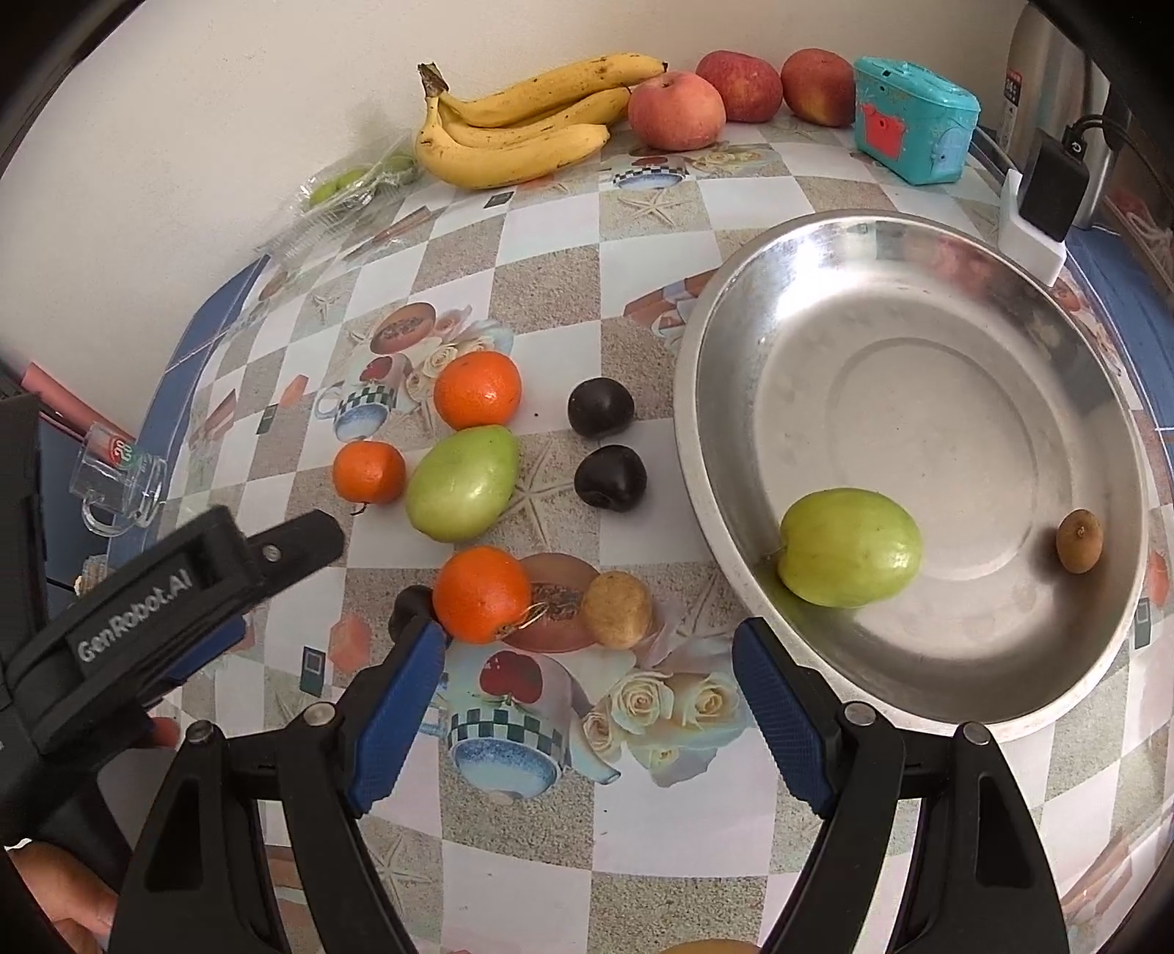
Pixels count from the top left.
### In photo terms, if a rope tied to the steel bowl near (x=858, y=349) is pulled leftwards, does the steel bowl near (x=858, y=349) move away from the centre or toward the centre?
toward the centre

### If a marble started at the steel bowl near (x=858, y=349) and rolled straight toward the left edge of the photo, would it cross the photo's centre line?
yes

